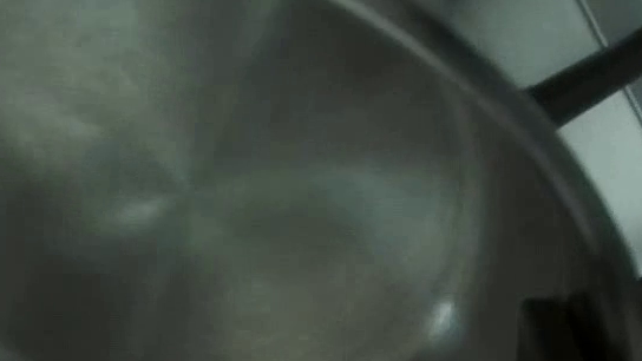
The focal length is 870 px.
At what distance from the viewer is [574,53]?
0.288 meters

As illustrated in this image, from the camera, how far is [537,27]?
0.286 meters

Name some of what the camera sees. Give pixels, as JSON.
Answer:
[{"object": "pot", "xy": [174, 181]}]

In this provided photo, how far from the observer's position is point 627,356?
5.00 inches

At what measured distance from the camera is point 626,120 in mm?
296
